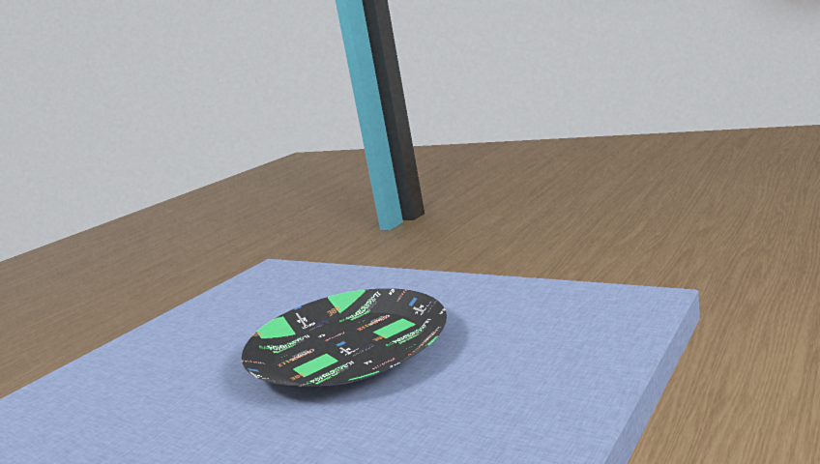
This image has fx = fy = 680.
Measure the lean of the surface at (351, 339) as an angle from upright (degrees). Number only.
90

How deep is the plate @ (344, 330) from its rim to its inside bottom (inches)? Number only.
0.6

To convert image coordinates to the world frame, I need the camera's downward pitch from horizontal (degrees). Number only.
17

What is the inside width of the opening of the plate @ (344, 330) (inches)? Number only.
6.8

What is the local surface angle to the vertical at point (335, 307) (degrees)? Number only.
59

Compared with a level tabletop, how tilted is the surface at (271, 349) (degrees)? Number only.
31

